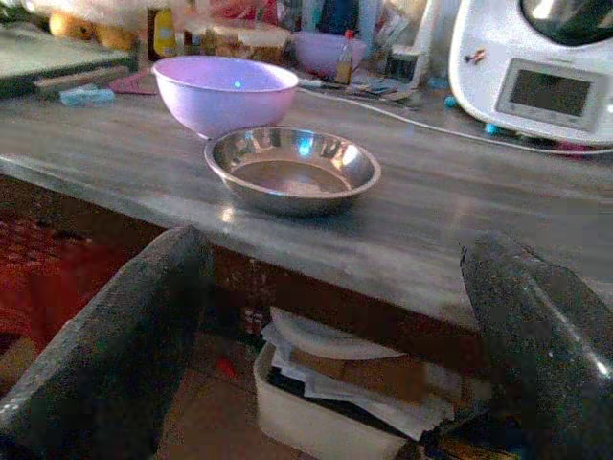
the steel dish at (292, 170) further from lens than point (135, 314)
yep

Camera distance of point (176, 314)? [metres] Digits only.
0.076

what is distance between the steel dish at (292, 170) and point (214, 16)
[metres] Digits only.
0.521

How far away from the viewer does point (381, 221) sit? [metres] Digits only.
0.295

